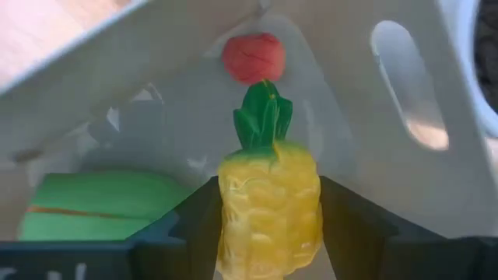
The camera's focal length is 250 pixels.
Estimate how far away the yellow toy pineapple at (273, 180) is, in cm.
9.0
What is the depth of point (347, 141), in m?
0.165
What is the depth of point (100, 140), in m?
0.145
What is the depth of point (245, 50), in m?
0.129
